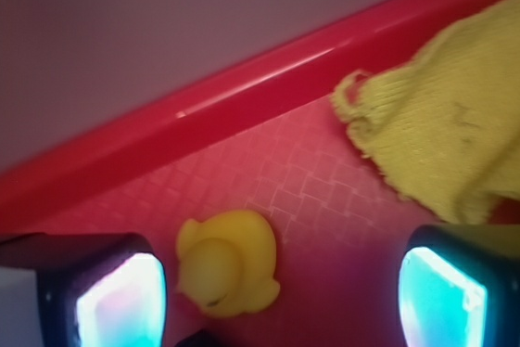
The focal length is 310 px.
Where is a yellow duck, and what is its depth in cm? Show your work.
Position in the image: (227, 263)
Endpoints: (222, 213), (231, 316)
Size in the image = sqrt((231 - 222)^2 + (316 - 213)^2) = 103 px
Real size ≈ 3.5 cm
Distance = focal length * real size / size in the image = 310 * 3.5 / 103 = 10.5 cm
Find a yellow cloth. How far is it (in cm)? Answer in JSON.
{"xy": [471, 112], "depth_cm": 10.8}
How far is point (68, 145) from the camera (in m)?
0.125
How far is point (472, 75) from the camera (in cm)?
11.1
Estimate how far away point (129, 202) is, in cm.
12.6
